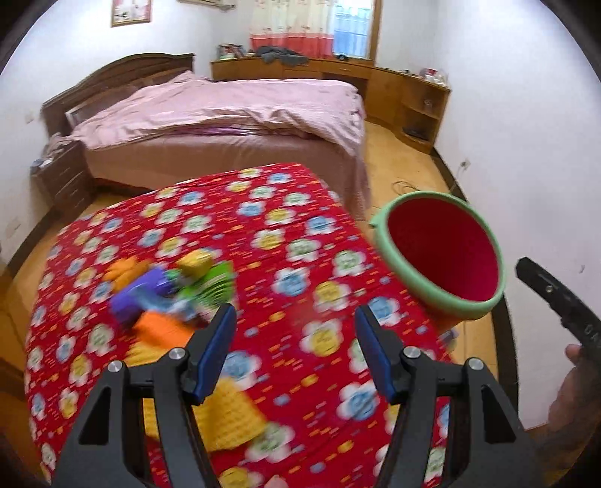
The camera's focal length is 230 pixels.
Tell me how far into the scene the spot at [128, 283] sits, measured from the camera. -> 208mm
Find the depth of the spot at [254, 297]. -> 241mm
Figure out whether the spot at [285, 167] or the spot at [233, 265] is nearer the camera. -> the spot at [233, 265]
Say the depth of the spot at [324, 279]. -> 261mm
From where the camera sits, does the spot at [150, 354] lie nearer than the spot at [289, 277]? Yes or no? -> yes
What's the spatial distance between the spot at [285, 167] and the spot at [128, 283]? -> 351mm
